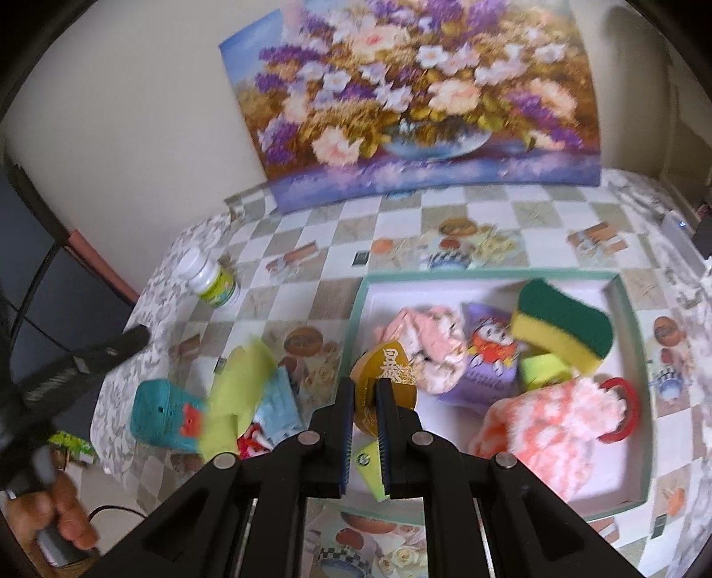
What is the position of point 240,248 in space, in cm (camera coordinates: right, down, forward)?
(-24.0, -12.8, 49.7)

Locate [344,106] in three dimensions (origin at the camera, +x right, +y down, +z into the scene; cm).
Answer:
(-2.6, -32.2, 33.7)

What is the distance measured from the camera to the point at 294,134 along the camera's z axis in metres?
0.385

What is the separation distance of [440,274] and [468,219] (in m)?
0.126

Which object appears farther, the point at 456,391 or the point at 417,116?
the point at 417,116

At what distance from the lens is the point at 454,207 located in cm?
35.9

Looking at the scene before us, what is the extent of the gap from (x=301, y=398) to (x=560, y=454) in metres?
0.249

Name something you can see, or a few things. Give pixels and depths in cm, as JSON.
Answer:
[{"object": "pink scrunchie", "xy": [427, 338], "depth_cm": 20.7}, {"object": "teal pouch", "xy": [158, 418], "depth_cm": 22.2}, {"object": "blue mask", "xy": [278, 405], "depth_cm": 26.1}, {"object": "sponge", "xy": [563, 323], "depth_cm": 17.5}, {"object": "white bottle", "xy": [212, 282], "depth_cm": 36.0}, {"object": "tray", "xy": [356, 311], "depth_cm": 28.8}]

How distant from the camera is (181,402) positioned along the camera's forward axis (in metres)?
0.259

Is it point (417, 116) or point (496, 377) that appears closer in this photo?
point (496, 377)

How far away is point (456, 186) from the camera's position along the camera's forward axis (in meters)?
0.384

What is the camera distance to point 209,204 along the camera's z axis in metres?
0.643

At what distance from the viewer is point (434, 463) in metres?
0.064

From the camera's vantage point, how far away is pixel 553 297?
201mm

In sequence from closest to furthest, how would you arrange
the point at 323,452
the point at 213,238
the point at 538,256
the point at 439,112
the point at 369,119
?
the point at 323,452, the point at 538,256, the point at 439,112, the point at 369,119, the point at 213,238

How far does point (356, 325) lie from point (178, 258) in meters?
0.613

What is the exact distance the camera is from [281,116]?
1.195 feet

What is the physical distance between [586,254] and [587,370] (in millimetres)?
179
